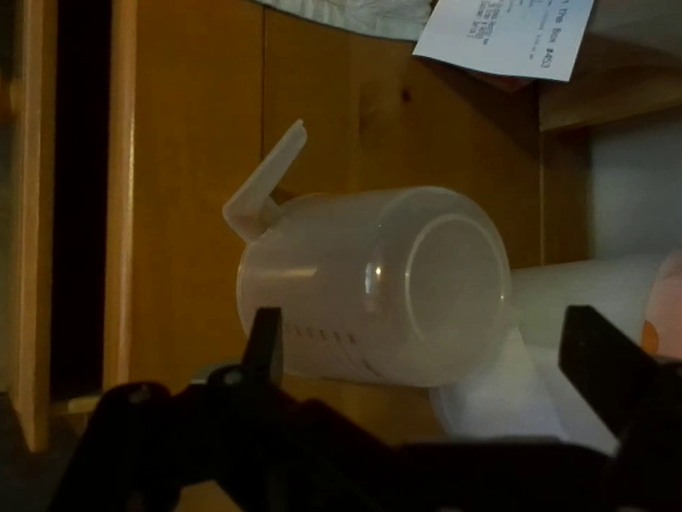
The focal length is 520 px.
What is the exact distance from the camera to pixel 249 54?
33.3 centimetres

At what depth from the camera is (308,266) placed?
0.247 metres

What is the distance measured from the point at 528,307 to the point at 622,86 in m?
0.226

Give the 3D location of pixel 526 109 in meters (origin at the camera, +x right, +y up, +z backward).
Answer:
(0.177, 0.140, -0.503)

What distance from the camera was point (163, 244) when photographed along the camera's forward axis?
29.8 cm

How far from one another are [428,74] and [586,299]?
0.215 metres

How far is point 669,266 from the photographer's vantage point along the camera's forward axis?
317mm

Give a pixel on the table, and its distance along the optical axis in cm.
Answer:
[188,269], 30.5 cm

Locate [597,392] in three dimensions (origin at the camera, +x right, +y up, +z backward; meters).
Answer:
(0.068, -0.037, -0.141)

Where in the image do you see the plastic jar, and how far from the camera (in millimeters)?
(359, 284), 224 millimeters

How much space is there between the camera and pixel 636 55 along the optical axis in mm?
387

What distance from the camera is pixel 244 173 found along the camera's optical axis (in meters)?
0.327

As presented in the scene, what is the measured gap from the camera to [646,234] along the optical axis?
21.03 inches

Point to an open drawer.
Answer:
(33, 235)

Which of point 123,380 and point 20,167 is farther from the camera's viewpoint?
point 20,167

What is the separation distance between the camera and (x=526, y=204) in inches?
19.66

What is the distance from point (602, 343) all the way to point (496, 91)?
0.389m

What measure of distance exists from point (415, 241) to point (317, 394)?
0.575 feet

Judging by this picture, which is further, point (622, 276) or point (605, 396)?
point (622, 276)

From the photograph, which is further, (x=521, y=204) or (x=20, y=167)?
(x=521, y=204)
